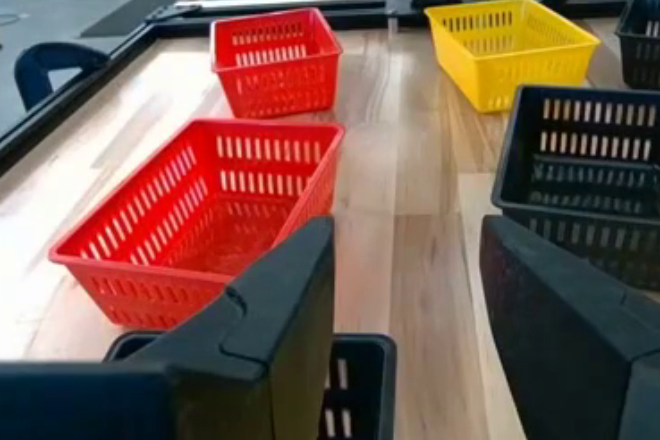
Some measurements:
> How far do the arm's fingertips sit from the red basket at (235, 183)?
12.5 in
